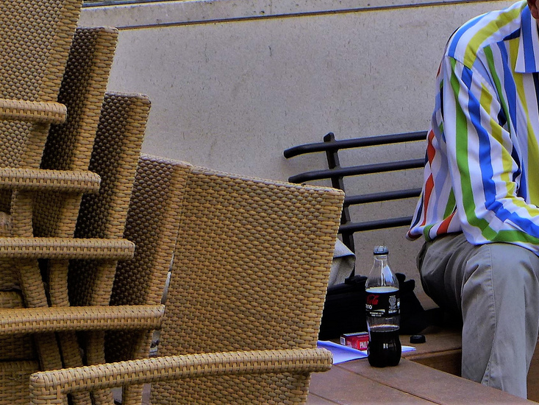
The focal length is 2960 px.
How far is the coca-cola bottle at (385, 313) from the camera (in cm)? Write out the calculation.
Endpoints: (380, 245), (384, 366)
True span ≈ 25.8 cm
Span in the image = √((384 − 380)² + (366 − 245)²) = 121 px
Distance = focal length × true span / span in the image = 2960 × 25.8 / 121 = 631.1 cm
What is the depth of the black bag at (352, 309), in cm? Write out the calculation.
Endpoints: (319, 328), (432, 321)
True span ≈ 26.2 cm
Span in the image = √((432 − 319)² + (328 − 321)²) = 113 px
Distance = focal length × true span / span in the image = 2960 × 26.2 / 113 = 686.3 cm
